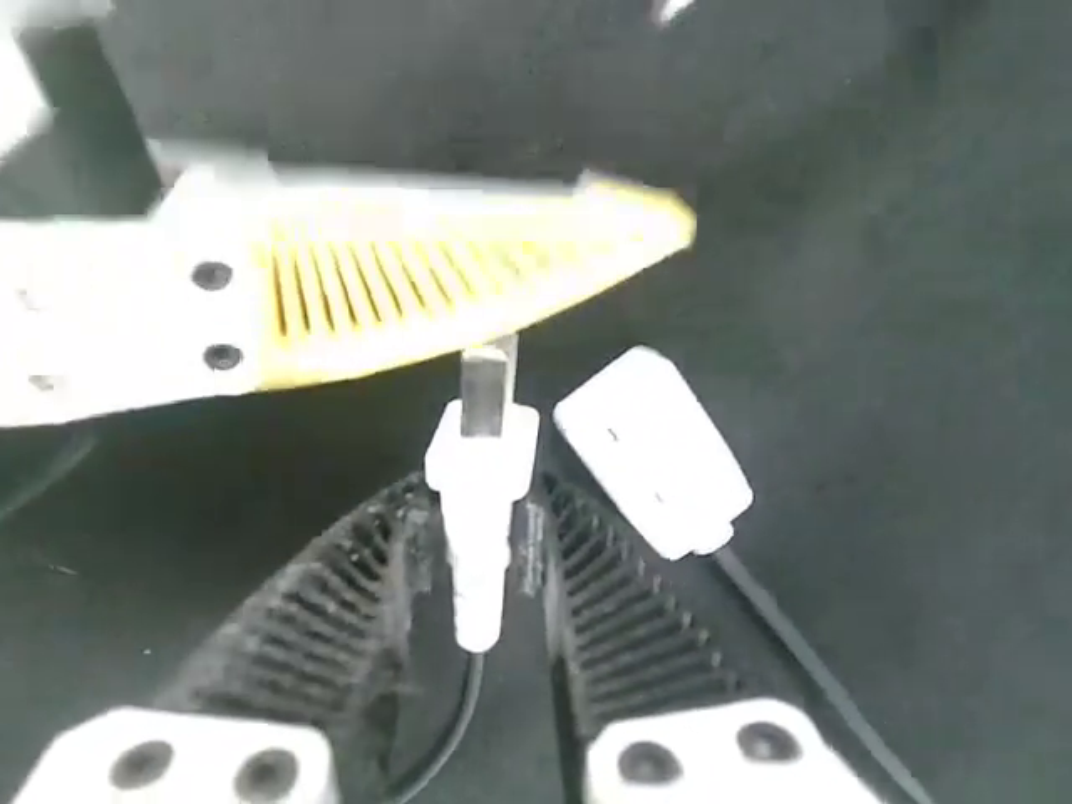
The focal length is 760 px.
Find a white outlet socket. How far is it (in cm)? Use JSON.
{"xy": [654, 453], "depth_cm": 18.3}
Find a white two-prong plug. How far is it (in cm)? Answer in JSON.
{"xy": [478, 484], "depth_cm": 11.8}
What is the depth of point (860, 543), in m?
0.21
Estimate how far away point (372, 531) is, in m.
0.11
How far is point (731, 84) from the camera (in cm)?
18.9
